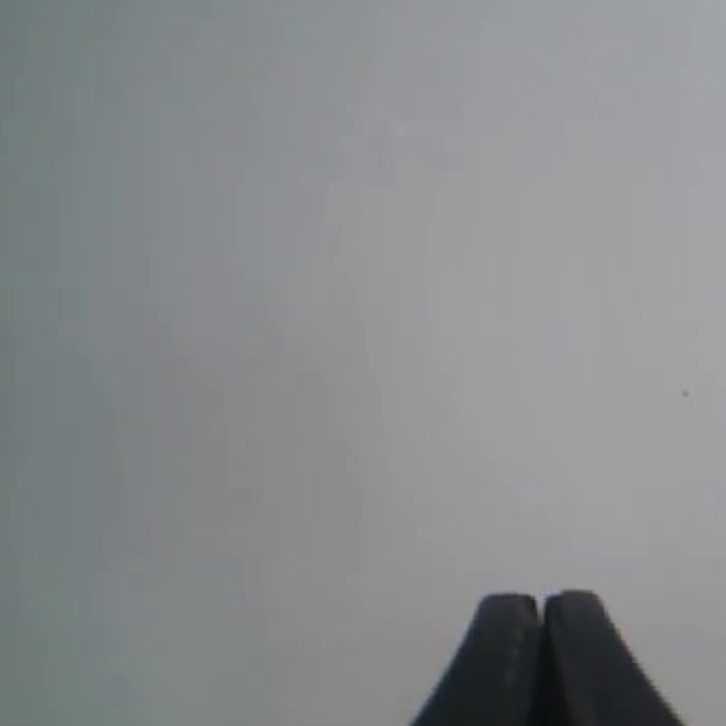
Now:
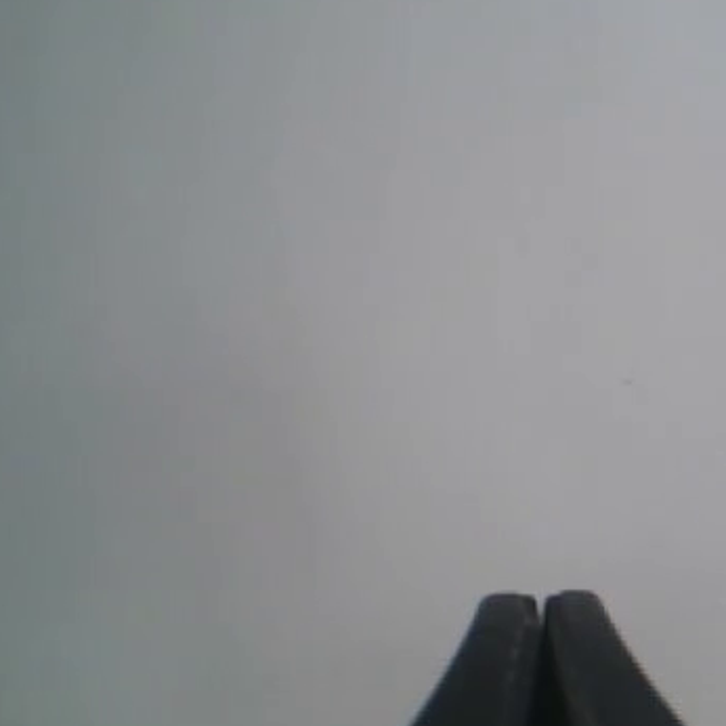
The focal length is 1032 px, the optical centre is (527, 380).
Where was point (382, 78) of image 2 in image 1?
[461, 70]
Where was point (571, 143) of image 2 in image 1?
[646, 147]
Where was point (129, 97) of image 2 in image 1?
[209, 74]
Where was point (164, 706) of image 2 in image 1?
[201, 677]
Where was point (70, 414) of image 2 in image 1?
[130, 382]
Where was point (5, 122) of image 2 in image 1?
[87, 91]
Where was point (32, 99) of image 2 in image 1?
[115, 70]
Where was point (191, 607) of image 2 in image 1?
[235, 582]
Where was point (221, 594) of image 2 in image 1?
[264, 572]
